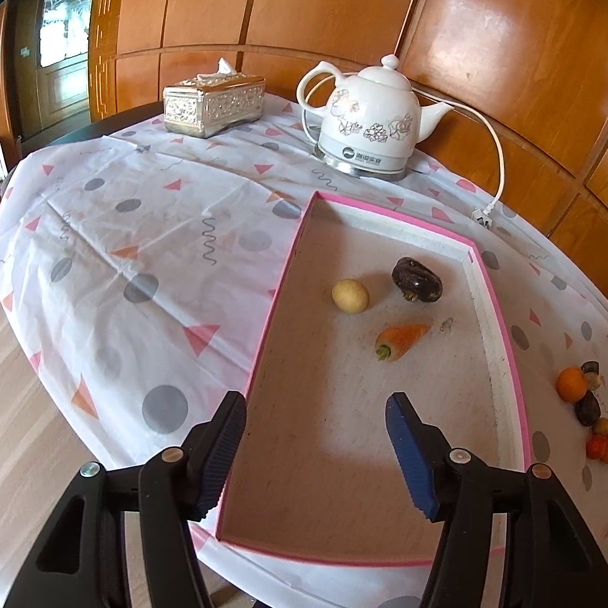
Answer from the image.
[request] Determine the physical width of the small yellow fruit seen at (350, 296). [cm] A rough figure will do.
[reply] around 3 centimeters
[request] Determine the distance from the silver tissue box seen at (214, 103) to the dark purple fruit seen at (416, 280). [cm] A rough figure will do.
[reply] around 43 centimeters
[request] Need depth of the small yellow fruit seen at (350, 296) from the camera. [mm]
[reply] around 208 millimeters
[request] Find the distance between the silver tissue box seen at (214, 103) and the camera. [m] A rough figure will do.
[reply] around 0.37 meters
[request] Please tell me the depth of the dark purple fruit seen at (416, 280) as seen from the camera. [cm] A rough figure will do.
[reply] around 22 centimeters
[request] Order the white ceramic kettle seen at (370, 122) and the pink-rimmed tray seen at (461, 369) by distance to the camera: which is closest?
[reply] the pink-rimmed tray
